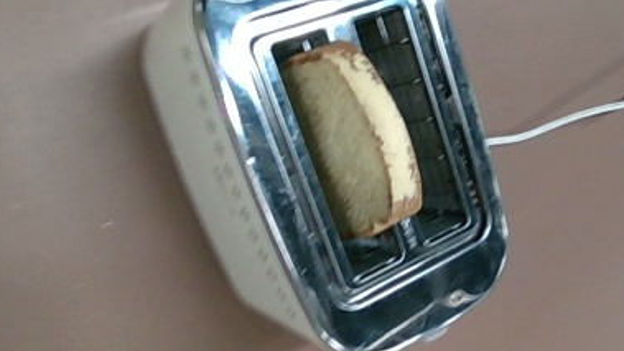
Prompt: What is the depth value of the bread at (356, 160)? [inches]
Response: Estimated at 13.3 in.

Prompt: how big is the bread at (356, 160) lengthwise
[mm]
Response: Maybe 100 mm.

